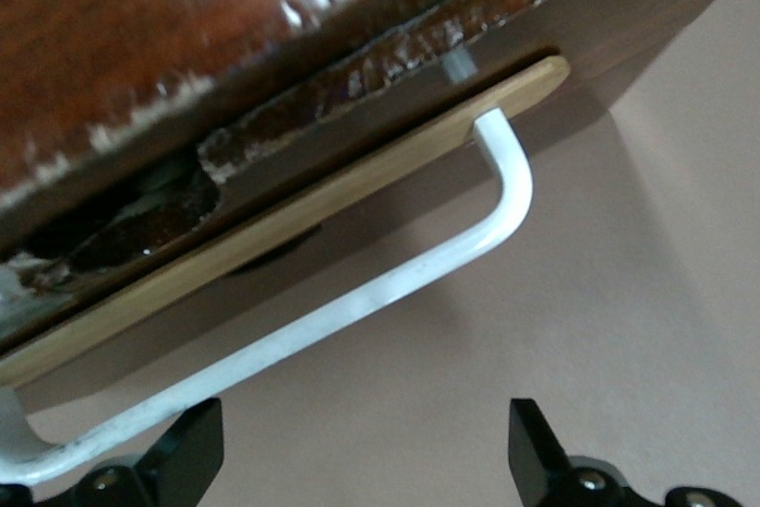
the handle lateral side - left
